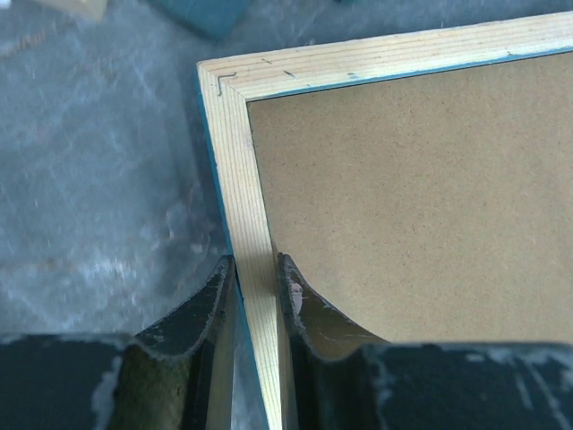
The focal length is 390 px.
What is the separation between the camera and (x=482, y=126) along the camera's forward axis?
17.4cm

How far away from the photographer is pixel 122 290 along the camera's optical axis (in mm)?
149

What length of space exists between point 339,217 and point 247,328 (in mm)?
59

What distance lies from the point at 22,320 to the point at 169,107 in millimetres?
99

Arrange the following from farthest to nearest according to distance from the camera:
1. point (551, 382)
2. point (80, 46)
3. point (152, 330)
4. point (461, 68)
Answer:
point (461, 68) > point (80, 46) > point (152, 330) > point (551, 382)

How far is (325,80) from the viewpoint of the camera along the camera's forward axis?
0.492 ft

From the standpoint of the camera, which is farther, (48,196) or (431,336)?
(431,336)

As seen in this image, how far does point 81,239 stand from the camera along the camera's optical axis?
142mm

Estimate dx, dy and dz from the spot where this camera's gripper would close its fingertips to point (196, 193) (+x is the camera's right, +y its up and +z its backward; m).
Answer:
(-0.024, 0.027, -0.003)

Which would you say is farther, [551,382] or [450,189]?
[450,189]

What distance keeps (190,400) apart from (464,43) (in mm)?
169

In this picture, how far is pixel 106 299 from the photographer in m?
0.15

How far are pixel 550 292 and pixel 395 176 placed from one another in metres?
0.10

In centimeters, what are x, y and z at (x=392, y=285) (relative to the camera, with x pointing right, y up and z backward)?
(4.6, -3.1, -17.1)

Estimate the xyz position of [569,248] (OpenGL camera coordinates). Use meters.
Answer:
(0.135, -0.016, -0.192)

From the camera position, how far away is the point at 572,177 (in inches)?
7.37

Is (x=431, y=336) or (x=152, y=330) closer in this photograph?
(x=152, y=330)

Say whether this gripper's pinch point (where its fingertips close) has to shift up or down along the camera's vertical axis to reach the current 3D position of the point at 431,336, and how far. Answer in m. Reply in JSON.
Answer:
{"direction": "down", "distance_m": 0.036}

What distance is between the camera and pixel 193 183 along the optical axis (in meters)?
0.15

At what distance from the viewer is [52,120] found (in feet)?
0.44

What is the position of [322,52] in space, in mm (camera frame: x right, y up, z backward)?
(13, 62, -148)

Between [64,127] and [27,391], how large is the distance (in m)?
0.13

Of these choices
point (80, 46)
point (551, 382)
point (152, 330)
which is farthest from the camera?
point (80, 46)

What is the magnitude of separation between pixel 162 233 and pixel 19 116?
0.215 ft

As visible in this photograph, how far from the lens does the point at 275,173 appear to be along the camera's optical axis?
0.503 feet

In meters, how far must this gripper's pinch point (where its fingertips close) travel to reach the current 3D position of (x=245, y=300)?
0.01

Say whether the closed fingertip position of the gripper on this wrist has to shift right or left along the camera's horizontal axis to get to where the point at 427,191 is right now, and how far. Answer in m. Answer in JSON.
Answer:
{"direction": "right", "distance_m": 0.072}
